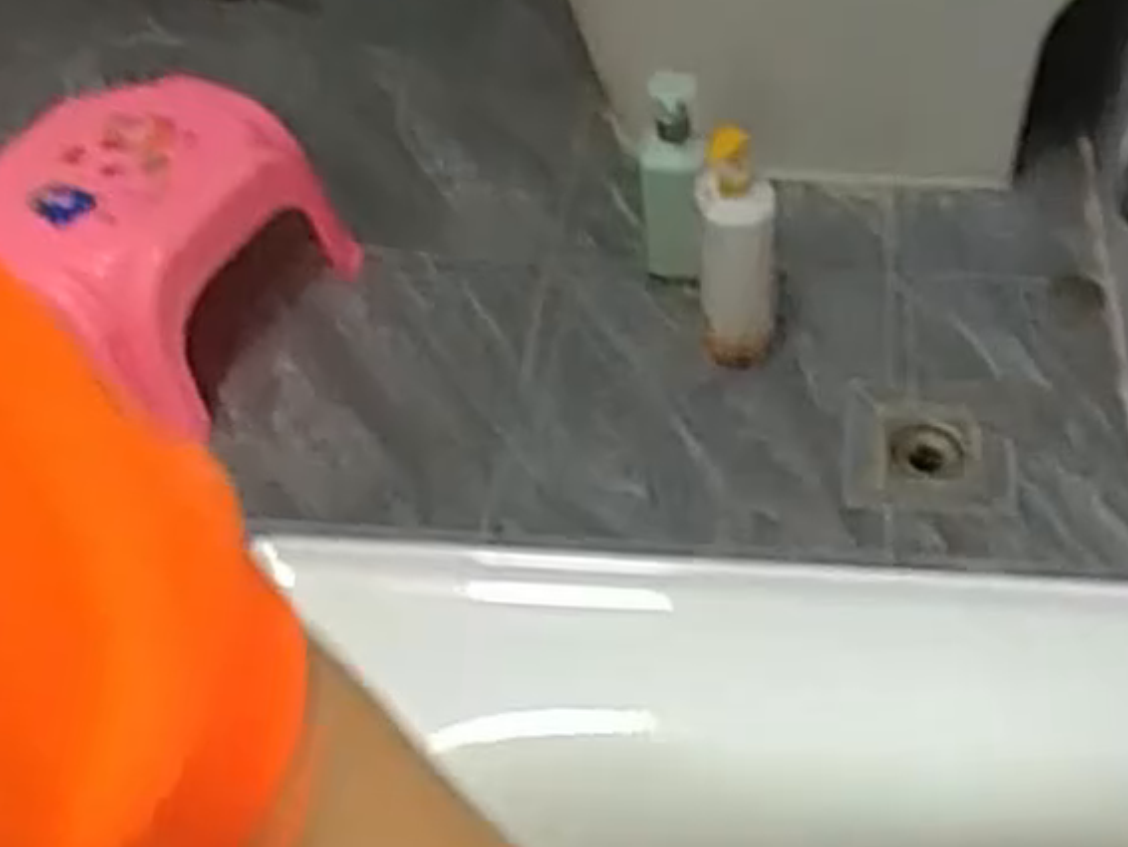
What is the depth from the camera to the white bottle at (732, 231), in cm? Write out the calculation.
Edges: (732, 124), (740, 366)
True size across the view ≈ 24.6 cm
Apparent size = sqrt((740 - 732)^2 + (366 - 124)^2) = 242 px
Focal length ≈ 1440 px
Depth = focal length * true size / apparent size = 1440 * 24.6 / 242 = 146.4 cm
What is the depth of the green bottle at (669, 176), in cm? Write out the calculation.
Edges: (669, 71), (669, 282)
True size across the view ≈ 22.4 cm
Apparent size = 282 - 71 = 211 px
Depth = focal length * true size / apparent size = 1440 * 22.4 / 211 = 152.9 cm
